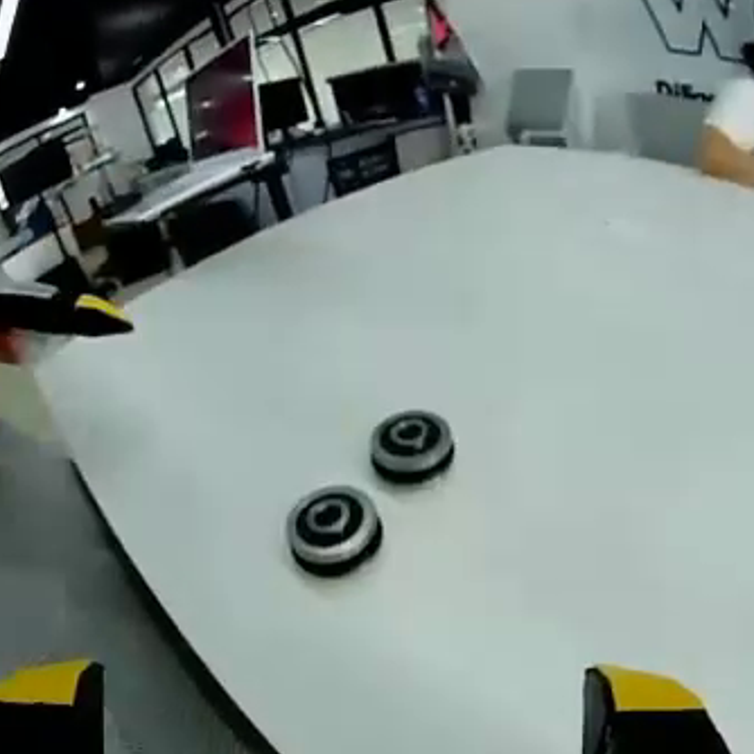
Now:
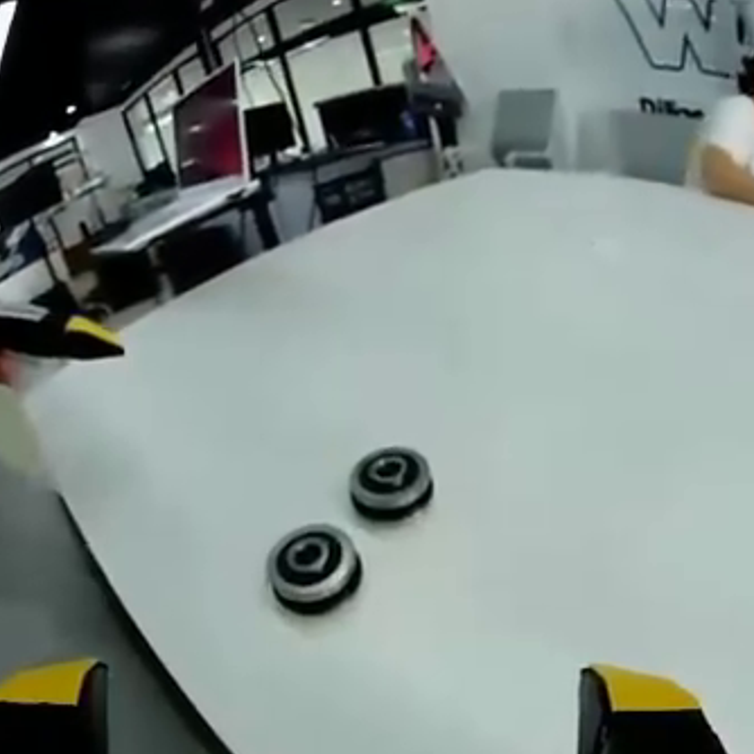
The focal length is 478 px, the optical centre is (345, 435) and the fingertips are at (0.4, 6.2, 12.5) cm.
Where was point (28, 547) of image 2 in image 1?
[44, 511]
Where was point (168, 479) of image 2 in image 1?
[183, 445]
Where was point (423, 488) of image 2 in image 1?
[444, 452]
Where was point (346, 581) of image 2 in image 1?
[366, 543]
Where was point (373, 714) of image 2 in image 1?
[392, 681]
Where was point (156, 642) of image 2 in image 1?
[169, 610]
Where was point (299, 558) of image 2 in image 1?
[319, 520]
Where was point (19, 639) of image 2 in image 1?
[33, 608]
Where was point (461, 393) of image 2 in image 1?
[479, 362]
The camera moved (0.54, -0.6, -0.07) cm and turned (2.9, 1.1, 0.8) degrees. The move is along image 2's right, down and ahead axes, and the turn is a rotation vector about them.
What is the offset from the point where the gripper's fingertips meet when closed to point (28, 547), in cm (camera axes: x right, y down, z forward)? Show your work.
Match in image 1: (44, 511)
Lens distortion: too large to triangulate
Estimated depth ≈ 26.9 cm
Right of the camera ≈ -21.8 cm
Down from the camera ≈ 7.7 cm
Offset = (right, down, depth) - fingertips = (-21.8, 7.7, 26.9) - (0.4, 6.2, 12.5) = (-22.2, 1.5, 14.4) cm
Would closing now pinch that exact spot? no
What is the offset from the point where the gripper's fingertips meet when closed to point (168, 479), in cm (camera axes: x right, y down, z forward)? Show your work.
Match in image 1: (183, 445)
Lens distortion: small
Without the rotation = (183, 445) rotated by (-2.9, -1.1, -0.8) degrees = (173, 472)
Parallax in y = 472 - 479 = -7 px, too small to triangulate
Estimated depth ≈ 31.2 cm
Right of the camera ≈ -12.2 cm
Down from the camera ≈ 3.0 cm
Offset = (right, down, depth) - fingertips = (-12.2, 3.0, 31.2) - (0.4, 6.2, 12.5) = (-12.6, -3.2, 18.7) cm
Would closing now pinch that exact spot? no
